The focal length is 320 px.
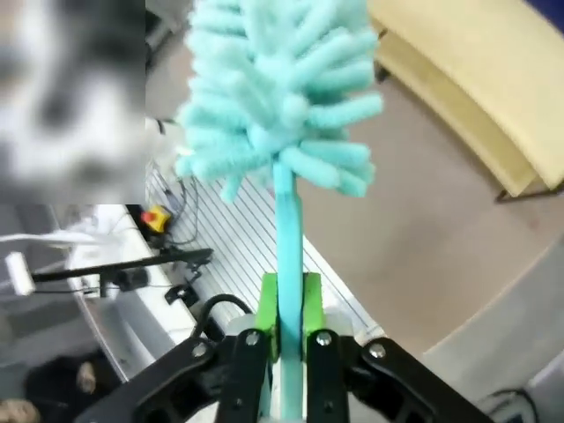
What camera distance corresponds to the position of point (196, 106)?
4.29 inches

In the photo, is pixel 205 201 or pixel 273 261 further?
pixel 205 201

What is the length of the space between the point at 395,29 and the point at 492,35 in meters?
0.138

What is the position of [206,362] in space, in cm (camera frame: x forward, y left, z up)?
(9.2, 2.4, -4.6)

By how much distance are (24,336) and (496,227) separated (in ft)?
10.832

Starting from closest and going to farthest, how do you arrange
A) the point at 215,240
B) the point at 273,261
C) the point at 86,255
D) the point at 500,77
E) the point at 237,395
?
the point at 237,395 → the point at 500,77 → the point at 273,261 → the point at 215,240 → the point at 86,255

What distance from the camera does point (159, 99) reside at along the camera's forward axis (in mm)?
2205

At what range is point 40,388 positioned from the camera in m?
1.153

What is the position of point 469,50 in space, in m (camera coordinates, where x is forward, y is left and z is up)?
(0.323, -0.245, 0.218)

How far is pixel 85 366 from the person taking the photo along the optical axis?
1.333 m

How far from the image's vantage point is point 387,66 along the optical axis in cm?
54.0

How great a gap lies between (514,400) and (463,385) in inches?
12.89

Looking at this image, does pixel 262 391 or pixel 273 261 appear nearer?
pixel 262 391

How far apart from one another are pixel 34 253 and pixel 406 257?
3583mm

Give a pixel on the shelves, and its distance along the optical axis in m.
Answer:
(475, 79), 0.323 m

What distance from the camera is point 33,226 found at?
9.643 ft

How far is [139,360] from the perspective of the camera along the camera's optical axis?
1.033 metres

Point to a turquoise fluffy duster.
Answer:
(278, 97)

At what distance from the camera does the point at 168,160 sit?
40.94 inches
